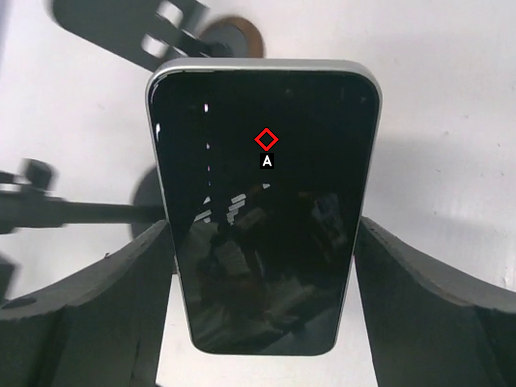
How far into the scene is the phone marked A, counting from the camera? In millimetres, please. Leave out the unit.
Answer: 119
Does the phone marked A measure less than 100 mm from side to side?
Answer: Yep
